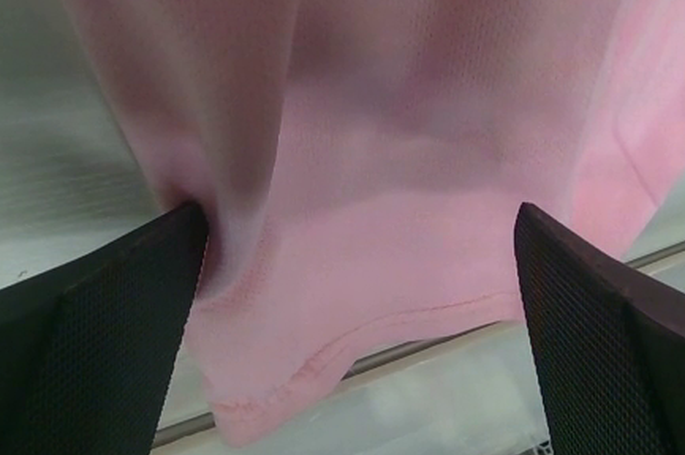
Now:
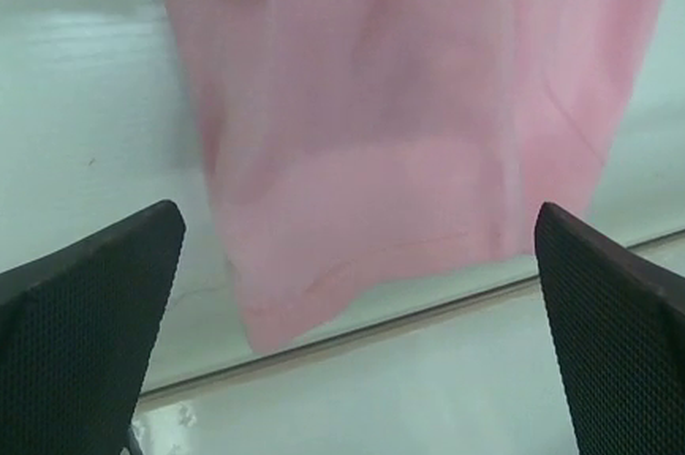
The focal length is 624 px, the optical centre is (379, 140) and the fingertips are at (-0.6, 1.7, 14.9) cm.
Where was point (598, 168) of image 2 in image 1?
[649, 208]
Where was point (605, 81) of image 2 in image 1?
[684, 118]
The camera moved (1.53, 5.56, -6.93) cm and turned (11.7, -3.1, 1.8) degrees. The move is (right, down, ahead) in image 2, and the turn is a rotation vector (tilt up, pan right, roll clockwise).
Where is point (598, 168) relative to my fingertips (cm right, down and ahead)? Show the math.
Match in image 1: (649, 208)
Lens distortion: small
With the camera's turn undone = (649, 208) rotated by (-11.7, 3.1, -1.8) degrees = (707, 336)
Disparity in y = 336 - 168 = 168 px
Pixels from centre = 336 - 140 = 196 px
Depth = (focal length * move down - pixels from centre * move ahead) / disparity = (624 * 5.56 - 196 * (-6.93)) / 168 = (3469.44 - (-1358.28)) / 168 = 4827.72 / 168 = 28.7 cm
Right of the camera = (x - centre x) * depth / focal length = (598 - 379) * 28.7 / 624 = 10.1 cm
Down from the camera = (y - centre y) * depth / focal length = (168 - 140) * 28.7 / 624 = 1.3 cm
From the fingertips = (right, down, depth) - fingertips = (10.1, 1.3, 28.7) - (-0.6, 1.7, 14.9) = (10.7, -0.4, 13.8) cm
Between the fingers? no
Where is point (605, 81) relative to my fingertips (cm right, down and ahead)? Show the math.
Match in image 1: (684, 118)
Lens distortion: small
With the camera's turn undone = (684, 118) rotated by (-11.7, 3.1, -1.8) degrees = (732, 237)
Disparity in y = 237 - 81 = 156 px
Pixels from centre = 237 - 140 = 97 px
Depth = (focal length * move down - pixels from centre * move ahead) / disparity = (624 * 5.56 - 97 * (-6.93)) / 156 = (3469.44 - (-672.21)) / 156 = 4141.65 / 156 = 26.5 cm
Right of the camera = (x - centre x) * depth / focal length = (605 - 379) * 26.5 / 624 = 9.6 cm
Down from the camera = (y - centre y) * depth / focal length = (81 - 140) * 26.5 / 624 = -2.5 cm
From the fingertips = (right, down, depth) - fingertips = (9.6, -2.5, 26.5) - (-0.6, 1.7, 14.9) = (10.2, -4.2, 11.6) cm
Between the fingers? no
